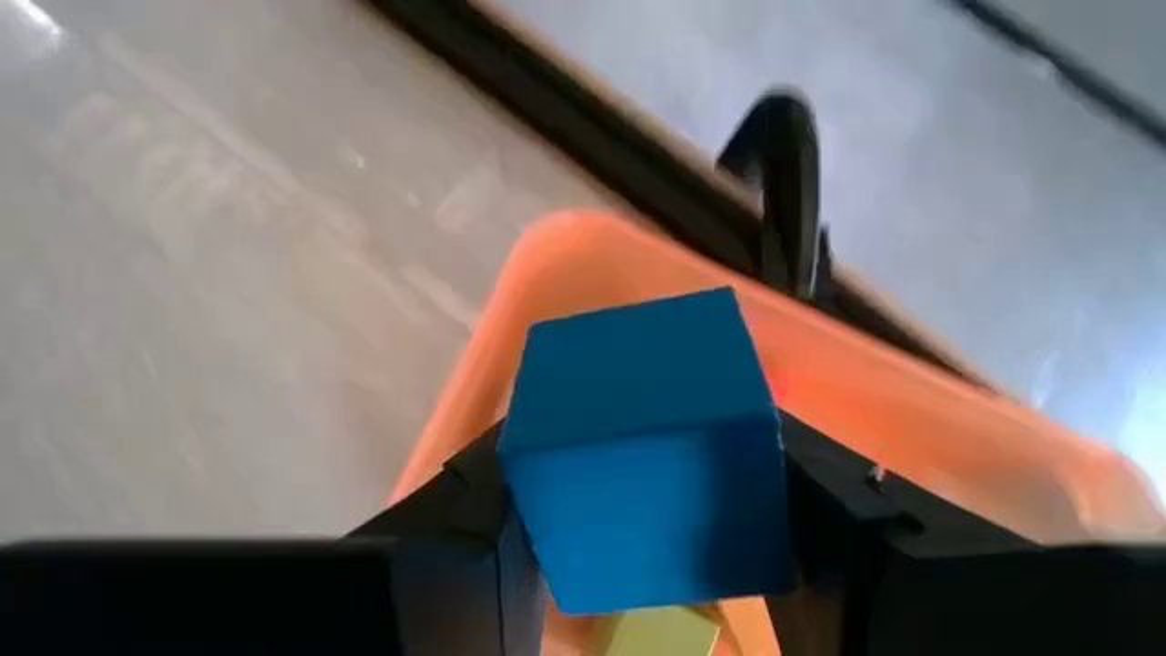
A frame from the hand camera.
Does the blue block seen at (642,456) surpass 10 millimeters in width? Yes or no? Yes.
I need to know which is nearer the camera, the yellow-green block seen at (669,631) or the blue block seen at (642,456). The blue block is closer.
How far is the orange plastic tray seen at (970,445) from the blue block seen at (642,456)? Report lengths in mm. Best guess: 175 millimeters.
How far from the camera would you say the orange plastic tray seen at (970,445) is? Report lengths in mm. Looks like 193 millimeters.
